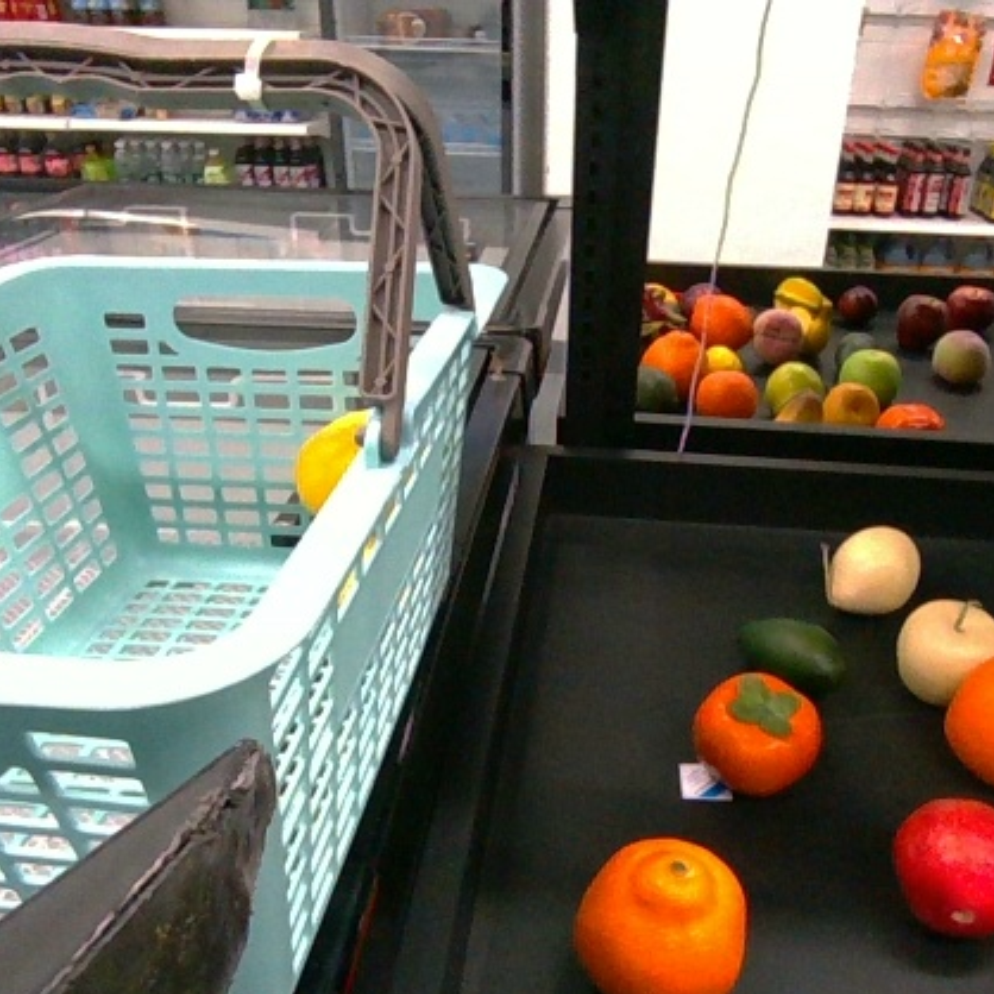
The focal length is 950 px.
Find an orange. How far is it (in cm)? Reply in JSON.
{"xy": [659, 930], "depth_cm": 47.3}
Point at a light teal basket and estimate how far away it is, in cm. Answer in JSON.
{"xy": [70, 619], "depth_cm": 53.5}
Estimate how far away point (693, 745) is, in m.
0.702
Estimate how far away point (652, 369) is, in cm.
122.0
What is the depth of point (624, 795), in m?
0.653
